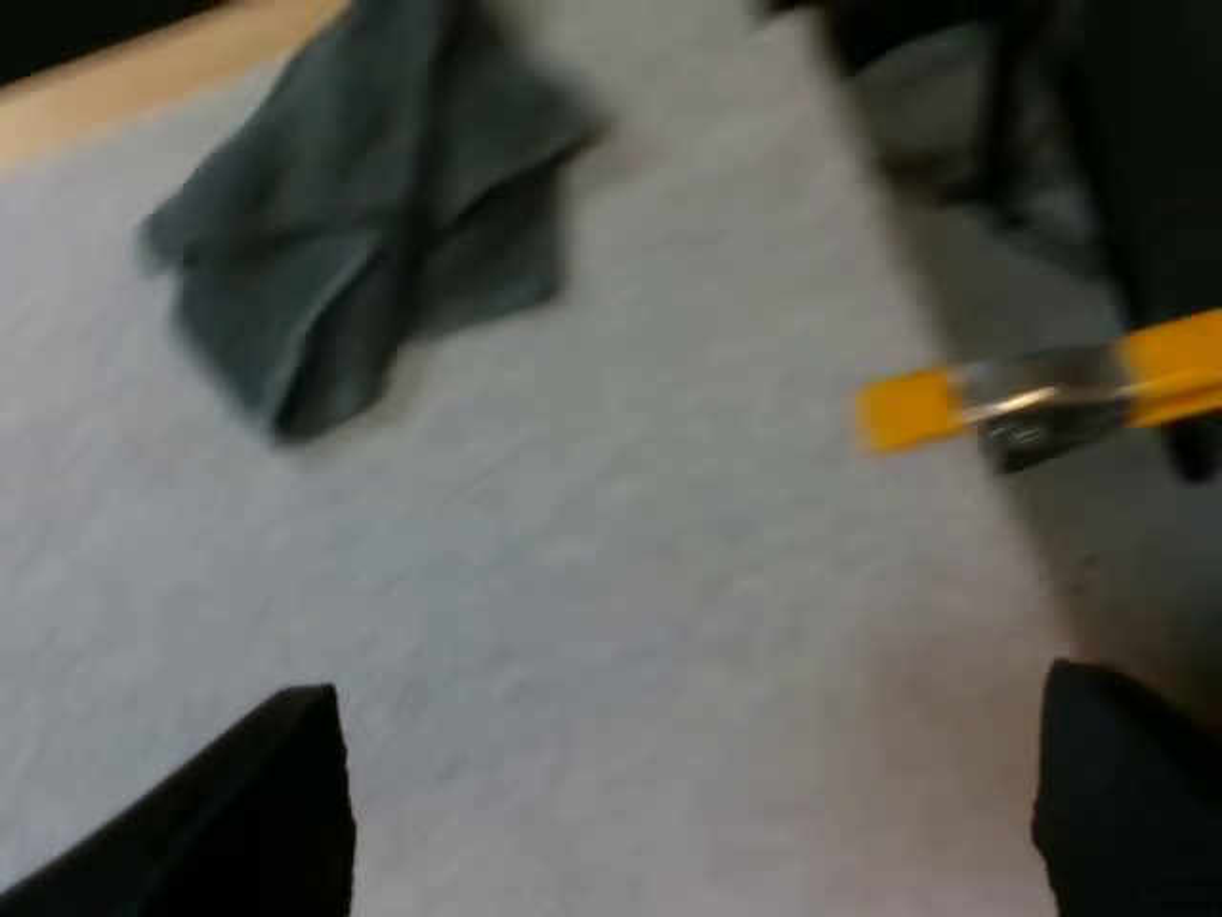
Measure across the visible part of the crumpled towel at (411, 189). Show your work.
Real size ~ 19.8 cm
Endpoints: (228, 389), (527, 63)
Size in pixels = sqrt((527 - 228)**2 + (389 - 63)**2) = 442 px
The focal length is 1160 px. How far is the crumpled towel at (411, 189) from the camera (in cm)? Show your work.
Depth = focal length * real size / size in pixels = 1160 * 19.8 / 442 = 52.0 cm
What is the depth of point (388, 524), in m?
0.46
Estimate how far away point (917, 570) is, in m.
0.42
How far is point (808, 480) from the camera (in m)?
0.44
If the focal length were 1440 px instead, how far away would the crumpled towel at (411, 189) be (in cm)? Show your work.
Depth = focal length * real size / size in pixels = 1440 * 19.8 / 442 = 64.5 cm
